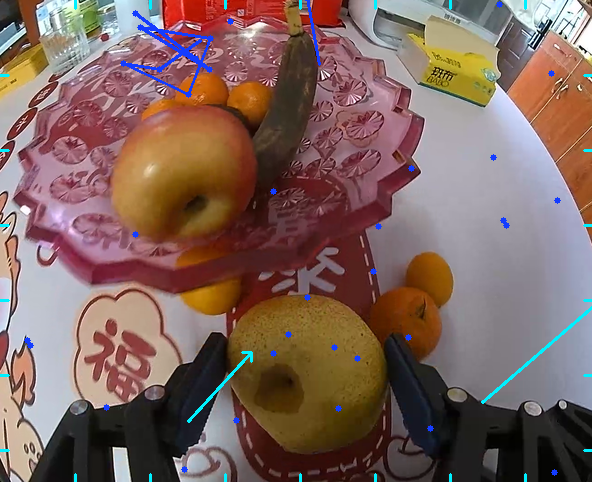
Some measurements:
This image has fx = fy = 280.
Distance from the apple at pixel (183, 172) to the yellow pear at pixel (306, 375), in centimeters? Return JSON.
{"estimate_cm": 8.5}
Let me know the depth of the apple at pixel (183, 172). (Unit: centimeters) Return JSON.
{"estimate_cm": 9.4}
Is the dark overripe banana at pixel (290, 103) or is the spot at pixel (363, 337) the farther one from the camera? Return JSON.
{"estimate": "dark overripe banana at pixel (290, 103)"}
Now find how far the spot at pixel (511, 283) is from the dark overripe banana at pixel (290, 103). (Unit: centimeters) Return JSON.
{"estimate_cm": 24.0}
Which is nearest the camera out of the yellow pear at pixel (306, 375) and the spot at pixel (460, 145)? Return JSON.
{"estimate": "yellow pear at pixel (306, 375)"}
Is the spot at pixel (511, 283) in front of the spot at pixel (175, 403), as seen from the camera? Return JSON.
{"estimate": false}
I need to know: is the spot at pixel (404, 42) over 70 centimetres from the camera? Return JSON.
{"estimate": false}
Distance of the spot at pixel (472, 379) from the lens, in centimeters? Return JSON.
{"estimate_cm": 15.5}
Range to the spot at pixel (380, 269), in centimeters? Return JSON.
{"estimate_cm": 18.4}
